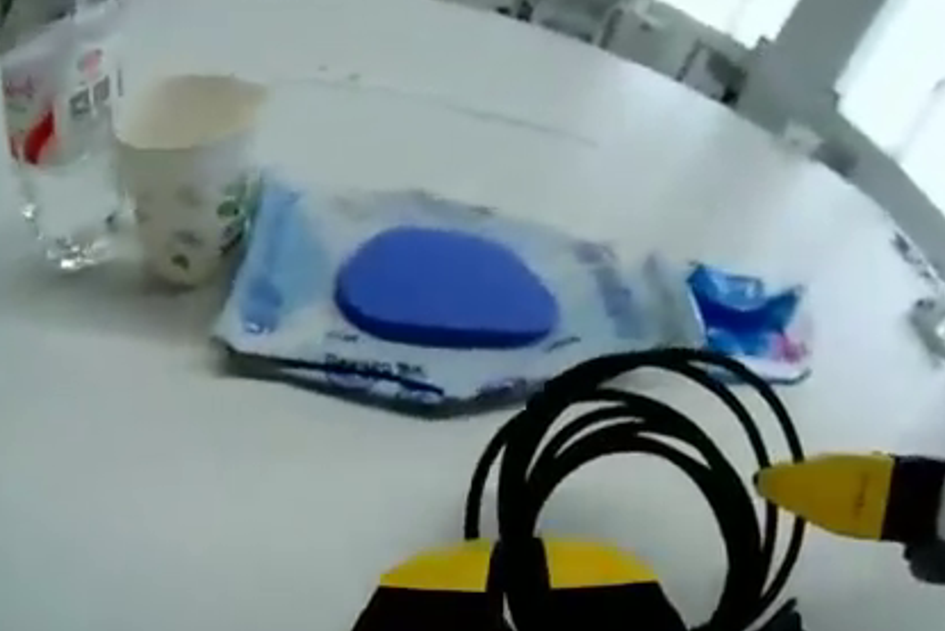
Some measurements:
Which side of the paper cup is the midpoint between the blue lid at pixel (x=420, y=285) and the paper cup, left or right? right
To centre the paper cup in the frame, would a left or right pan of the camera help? left
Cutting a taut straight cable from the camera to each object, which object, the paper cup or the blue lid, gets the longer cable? the blue lid
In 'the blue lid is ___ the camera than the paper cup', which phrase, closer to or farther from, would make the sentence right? farther from
